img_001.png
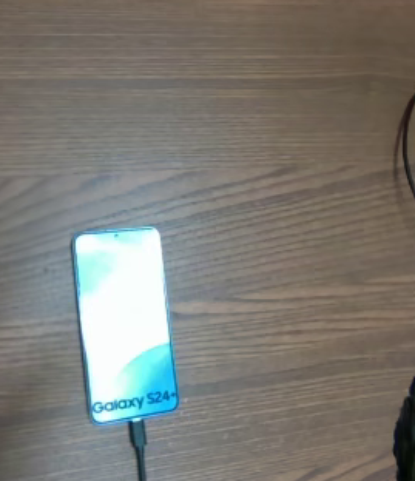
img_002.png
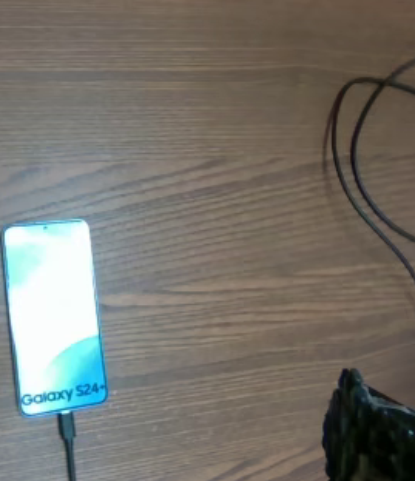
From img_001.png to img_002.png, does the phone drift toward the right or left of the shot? left
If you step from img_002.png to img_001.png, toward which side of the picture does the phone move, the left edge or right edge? right edge
